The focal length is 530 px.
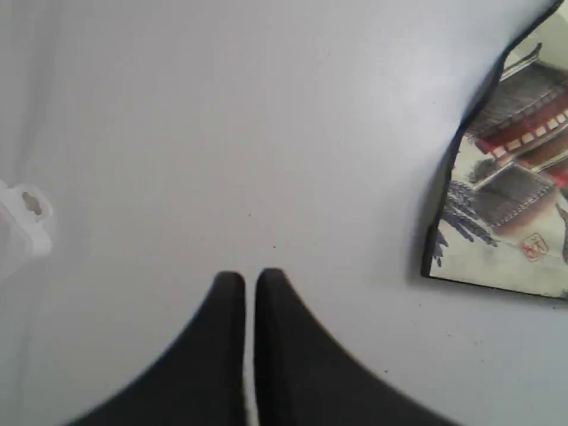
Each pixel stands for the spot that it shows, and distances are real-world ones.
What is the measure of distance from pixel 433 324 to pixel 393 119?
124 millimetres

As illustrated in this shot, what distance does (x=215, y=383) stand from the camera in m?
0.073

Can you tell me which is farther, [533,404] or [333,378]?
[533,404]

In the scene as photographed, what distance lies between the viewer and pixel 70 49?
0.304 meters

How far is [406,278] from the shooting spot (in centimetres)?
32.7

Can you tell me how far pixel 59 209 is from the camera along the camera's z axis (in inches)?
11.83

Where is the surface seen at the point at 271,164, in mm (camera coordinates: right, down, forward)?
(-7, -29, 318)

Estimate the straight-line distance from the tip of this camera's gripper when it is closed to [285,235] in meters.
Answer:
0.196

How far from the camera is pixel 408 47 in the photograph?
1.088ft

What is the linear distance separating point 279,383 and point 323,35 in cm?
28.4

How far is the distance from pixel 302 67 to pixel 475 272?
0.157 m

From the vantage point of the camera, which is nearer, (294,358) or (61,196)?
(294,358)

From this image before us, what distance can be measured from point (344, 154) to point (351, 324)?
100mm

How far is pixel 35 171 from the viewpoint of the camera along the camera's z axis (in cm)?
29.9

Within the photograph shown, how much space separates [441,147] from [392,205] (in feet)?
0.153

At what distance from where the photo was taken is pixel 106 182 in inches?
11.99

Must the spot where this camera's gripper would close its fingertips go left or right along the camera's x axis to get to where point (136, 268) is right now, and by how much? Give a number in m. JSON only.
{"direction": "left", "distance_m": 0.077}

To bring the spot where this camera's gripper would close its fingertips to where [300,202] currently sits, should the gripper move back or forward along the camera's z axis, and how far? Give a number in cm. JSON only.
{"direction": "forward", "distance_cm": 19.7}

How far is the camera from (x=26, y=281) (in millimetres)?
297

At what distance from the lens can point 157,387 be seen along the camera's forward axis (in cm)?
7.1

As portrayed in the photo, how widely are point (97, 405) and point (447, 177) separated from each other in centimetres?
24.0

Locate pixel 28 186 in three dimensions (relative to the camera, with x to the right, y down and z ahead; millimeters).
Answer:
(-147, -15, 297)

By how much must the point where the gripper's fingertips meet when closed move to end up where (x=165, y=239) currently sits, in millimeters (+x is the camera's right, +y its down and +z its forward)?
(-61, -7, 185)

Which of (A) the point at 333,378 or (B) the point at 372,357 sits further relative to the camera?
(B) the point at 372,357

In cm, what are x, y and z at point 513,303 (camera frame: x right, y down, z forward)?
(13.6, 5.3, 33.5)
